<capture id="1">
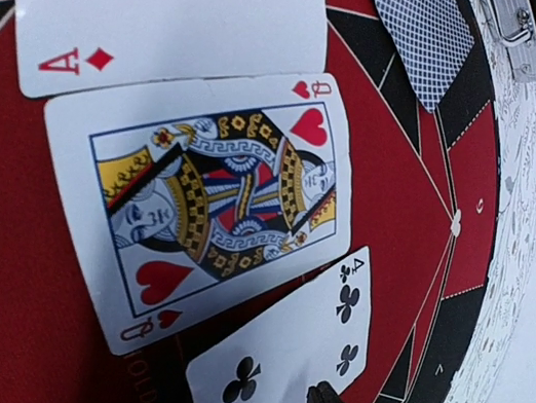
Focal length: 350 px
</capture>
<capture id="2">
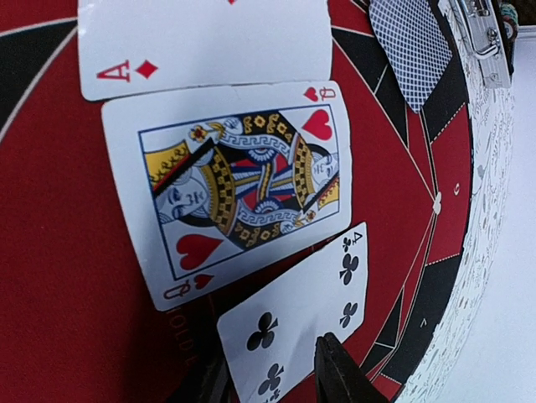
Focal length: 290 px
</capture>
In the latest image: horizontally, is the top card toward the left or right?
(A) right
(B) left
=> B
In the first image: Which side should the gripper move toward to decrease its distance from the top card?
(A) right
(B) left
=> B
